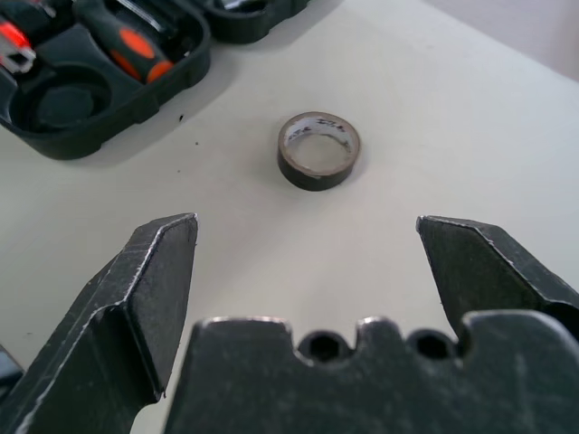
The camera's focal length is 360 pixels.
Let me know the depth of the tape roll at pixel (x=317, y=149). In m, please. 0.222
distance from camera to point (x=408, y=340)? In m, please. 0.055
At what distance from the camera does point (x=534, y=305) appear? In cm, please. 6.0
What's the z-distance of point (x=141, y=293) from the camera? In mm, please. 62
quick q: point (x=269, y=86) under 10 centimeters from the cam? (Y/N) N
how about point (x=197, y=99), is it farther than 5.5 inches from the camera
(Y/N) Y
